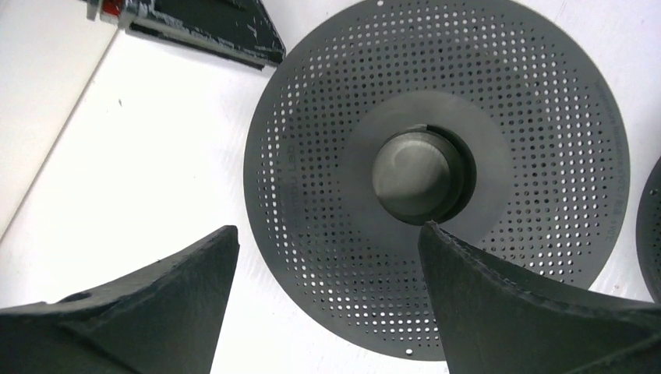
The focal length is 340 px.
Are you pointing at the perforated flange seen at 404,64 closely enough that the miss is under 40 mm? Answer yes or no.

no

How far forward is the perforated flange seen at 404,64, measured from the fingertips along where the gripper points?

84 mm.

